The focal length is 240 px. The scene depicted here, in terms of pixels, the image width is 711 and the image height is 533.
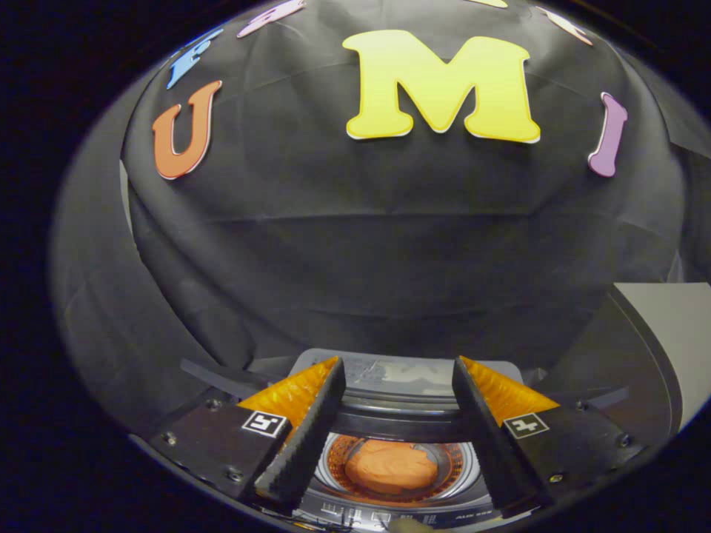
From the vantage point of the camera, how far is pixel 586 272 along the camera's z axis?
446 millimetres

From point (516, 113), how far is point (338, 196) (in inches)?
16.02

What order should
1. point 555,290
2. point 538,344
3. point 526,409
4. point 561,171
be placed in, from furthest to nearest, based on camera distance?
point 538,344 > point 555,290 > point 561,171 > point 526,409

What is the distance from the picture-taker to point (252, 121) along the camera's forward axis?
39.0cm

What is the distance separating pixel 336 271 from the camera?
58.5 centimetres

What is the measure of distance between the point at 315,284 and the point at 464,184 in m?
0.450

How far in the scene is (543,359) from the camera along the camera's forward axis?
68.8cm

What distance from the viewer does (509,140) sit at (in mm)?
316

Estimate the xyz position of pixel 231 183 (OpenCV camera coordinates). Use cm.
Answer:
(-31.1, -22.2, 48.5)

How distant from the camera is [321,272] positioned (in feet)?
1.947

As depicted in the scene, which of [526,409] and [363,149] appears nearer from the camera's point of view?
[526,409]

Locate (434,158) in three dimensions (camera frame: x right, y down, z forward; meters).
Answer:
(0.135, -0.230, 0.381)

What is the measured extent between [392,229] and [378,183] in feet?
0.372

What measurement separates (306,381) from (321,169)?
1.422 ft

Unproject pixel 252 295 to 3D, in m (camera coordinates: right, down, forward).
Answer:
(-0.330, 0.099, 0.697)

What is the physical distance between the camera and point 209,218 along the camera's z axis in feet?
1.812

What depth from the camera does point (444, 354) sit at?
741 millimetres

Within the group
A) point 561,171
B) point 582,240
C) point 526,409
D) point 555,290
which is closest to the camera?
point 526,409

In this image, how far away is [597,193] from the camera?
1.030 feet

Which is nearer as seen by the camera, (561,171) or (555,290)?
(561,171)

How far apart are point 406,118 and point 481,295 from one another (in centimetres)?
51.6

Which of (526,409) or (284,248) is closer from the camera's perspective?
(526,409)

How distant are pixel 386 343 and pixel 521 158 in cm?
70.5
